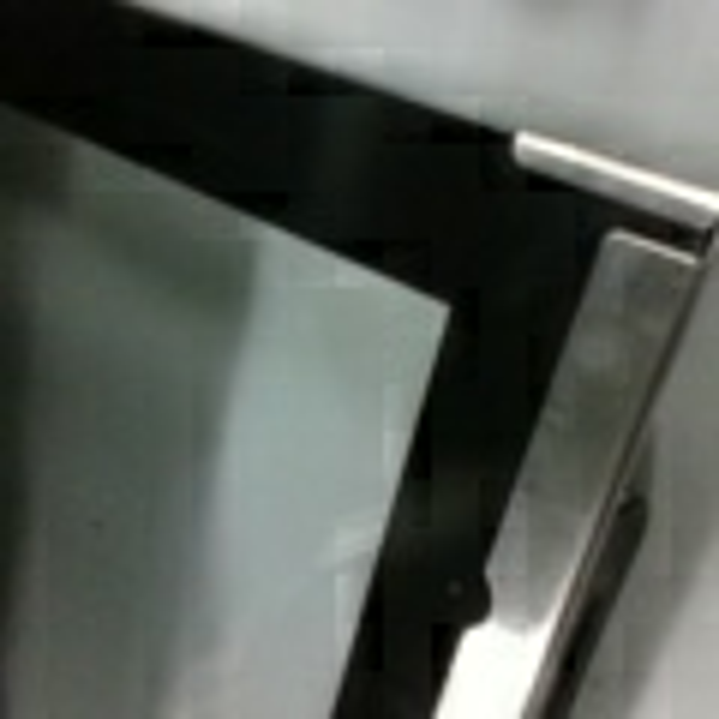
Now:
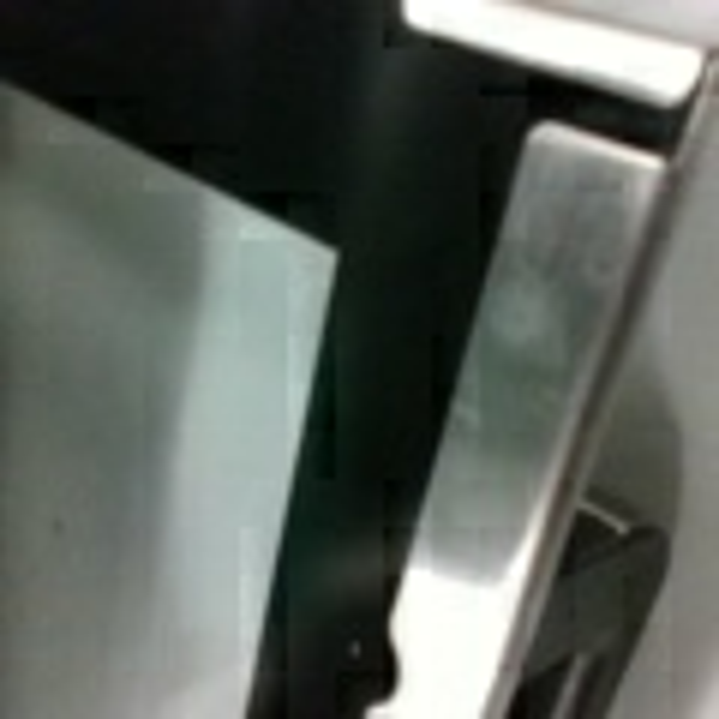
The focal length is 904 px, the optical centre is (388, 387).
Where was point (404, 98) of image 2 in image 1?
[511, 206]
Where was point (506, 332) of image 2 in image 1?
[585, 363]
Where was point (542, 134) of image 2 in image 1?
[615, 236]
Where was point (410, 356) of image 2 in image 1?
[510, 378]
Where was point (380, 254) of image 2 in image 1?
[488, 308]
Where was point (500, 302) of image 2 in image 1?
[581, 343]
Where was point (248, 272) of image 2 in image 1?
[296, 302]
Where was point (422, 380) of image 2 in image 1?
[519, 394]
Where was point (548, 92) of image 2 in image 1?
[619, 212]
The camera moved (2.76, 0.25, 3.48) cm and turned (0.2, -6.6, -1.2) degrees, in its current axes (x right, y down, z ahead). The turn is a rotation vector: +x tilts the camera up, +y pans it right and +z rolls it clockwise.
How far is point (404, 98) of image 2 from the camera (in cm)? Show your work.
Same point in image 1: (511, 206)
Lens distortion: small
Without the rotation = (511, 206) rotated by (-0.2, 6.6, 1.2) degrees = (623, 209)
Parallax in x = 623 - 404 = 219 px
Pixels from centre = 623 - 388 = 235 px
Depth = (focal length × move right - pixels from centre × move ahead) / parallax = (904 × 2.76 - 235 × 3.48) / 219 = (2495.04 - 817.8) / 219 = 1677.24 / 219 = 7.7 cm
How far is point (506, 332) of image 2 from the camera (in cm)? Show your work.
Same point in image 1: (585, 363)
Lens distortion: small
Without the rotation = (585, 363) rotated by (-0.2, 6.6, 1.2) degrees = (698, 371)
Parallax in x = 698 - 506 = 192 px
Pixels from centre = 698 - 388 = 310 px
Depth = (focal length × move right - pixels from centre × move ahead) / parallax = (904 × 2.76 - 310 × 3.48) / 192 = (2495.04 - 1078.8) / 192 = 1416.24 / 192 = 7.4 cm
